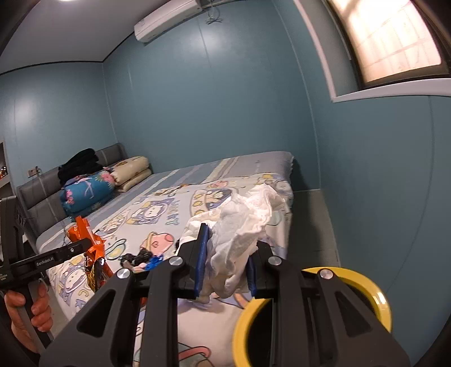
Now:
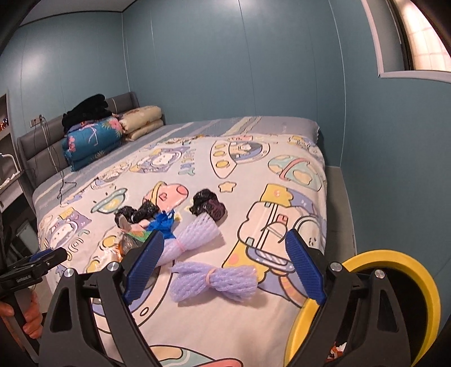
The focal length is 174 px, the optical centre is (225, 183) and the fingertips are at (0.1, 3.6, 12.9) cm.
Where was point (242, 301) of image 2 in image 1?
[207, 308]
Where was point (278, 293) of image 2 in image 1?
[232, 303]
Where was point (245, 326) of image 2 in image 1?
[210, 325]
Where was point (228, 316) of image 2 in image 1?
[199, 319]
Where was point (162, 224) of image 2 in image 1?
[155, 265]
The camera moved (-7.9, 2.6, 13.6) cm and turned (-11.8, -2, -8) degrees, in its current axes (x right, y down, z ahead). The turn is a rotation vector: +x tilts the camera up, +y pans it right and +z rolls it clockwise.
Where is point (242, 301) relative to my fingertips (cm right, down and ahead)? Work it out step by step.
In image 1: (207, 308)
Lens distortion: too large to triangulate
Depth by eye ≈ 18.9 cm
Right of the camera ≈ 2.2 cm
Down from the camera ≈ 15.4 cm
Offset = (right, down, depth) - fingertips = (2.2, 15.4, 18.9) - (0.1, 3.6, 12.9) = (2.1, 11.8, 6.0) cm
If I closed now, would that point be between the fingertips? no
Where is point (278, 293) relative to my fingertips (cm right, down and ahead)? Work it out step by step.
In image 1: (232, 303)
Lens distortion: too large to triangulate
Depth by eye ≈ 20.2 cm
Right of the camera ≈ 7.4 cm
Down from the camera ≈ 15.5 cm
Offset = (right, down, depth) - fingertips = (7.4, 15.5, 20.2) - (0.1, 3.6, 12.9) = (7.3, 11.9, 7.3) cm
If I closed now, would that point be between the fingertips? no
